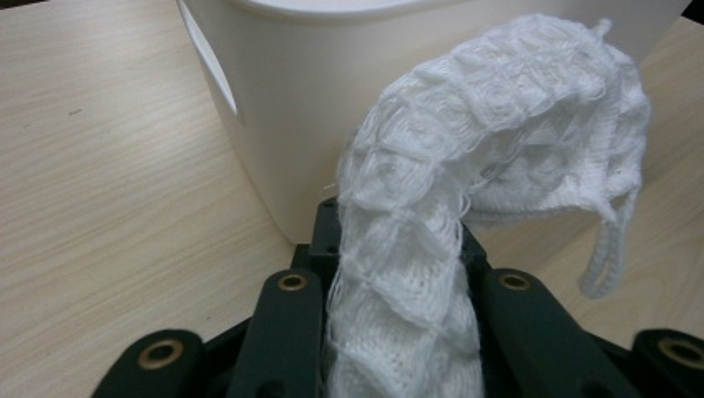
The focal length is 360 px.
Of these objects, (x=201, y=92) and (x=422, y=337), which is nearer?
(x=422, y=337)

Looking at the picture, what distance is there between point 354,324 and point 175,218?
0.195 meters

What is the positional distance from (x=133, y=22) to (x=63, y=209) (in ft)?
0.768

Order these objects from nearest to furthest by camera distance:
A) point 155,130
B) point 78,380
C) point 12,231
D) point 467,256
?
point 467,256 < point 78,380 < point 12,231 < point 155,130

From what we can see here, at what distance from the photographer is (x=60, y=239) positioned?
0.213m

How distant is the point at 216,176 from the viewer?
0.813ft

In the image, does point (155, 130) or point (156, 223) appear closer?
point (156, 223)

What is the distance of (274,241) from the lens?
22.0cm

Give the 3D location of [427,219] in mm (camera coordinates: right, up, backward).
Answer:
(15, -4, -73)

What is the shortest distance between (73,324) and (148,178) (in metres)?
0.099

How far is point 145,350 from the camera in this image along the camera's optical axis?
0.060m

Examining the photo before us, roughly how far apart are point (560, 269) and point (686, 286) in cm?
7.4

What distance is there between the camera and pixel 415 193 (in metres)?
0.072

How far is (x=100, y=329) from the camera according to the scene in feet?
0.604

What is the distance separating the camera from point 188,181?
24.4 cm

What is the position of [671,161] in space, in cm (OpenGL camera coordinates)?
(24.8, 2.9, -27.8)

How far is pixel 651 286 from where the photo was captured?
0.700 ft
